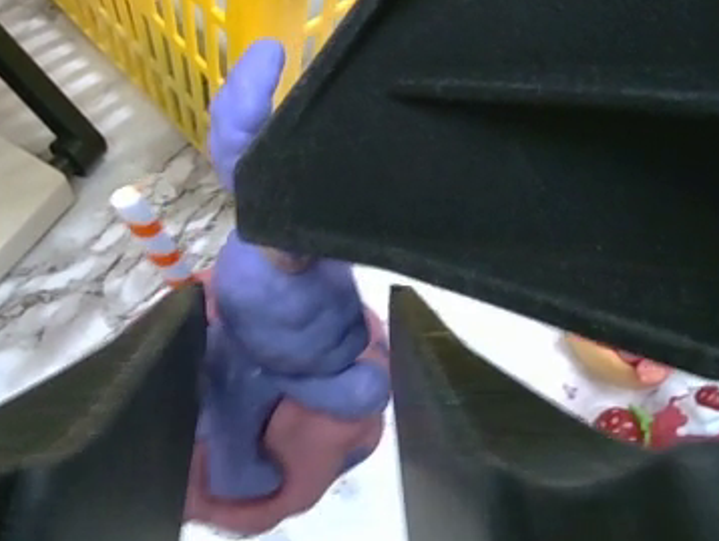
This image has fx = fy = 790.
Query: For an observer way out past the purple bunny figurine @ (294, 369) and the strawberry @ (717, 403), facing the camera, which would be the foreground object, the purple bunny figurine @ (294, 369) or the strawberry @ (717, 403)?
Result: the strawberry
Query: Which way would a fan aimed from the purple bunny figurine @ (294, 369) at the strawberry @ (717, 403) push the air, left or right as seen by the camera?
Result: right
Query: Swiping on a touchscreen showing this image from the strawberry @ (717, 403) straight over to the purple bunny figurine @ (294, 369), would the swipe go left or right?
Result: left
